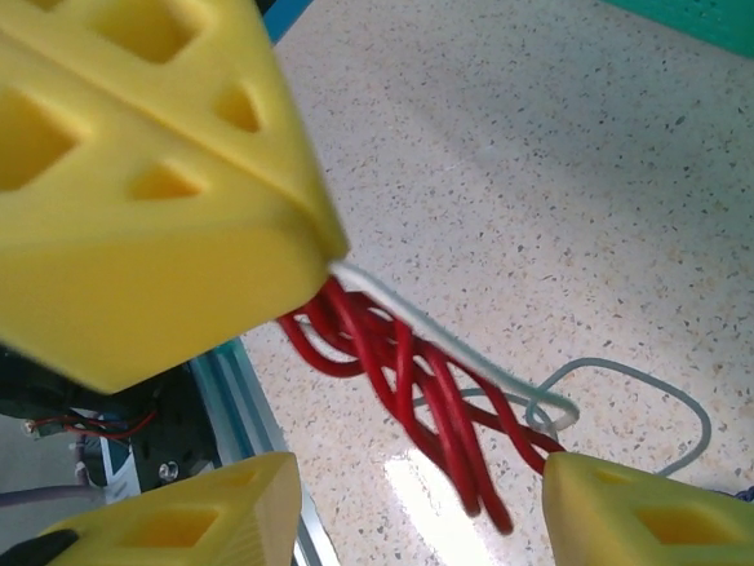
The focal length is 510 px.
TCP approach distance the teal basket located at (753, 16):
0.18 metres
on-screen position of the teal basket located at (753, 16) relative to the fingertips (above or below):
Above
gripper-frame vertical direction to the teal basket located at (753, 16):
Up
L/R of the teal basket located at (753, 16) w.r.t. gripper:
Right
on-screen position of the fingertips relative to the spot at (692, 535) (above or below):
Above
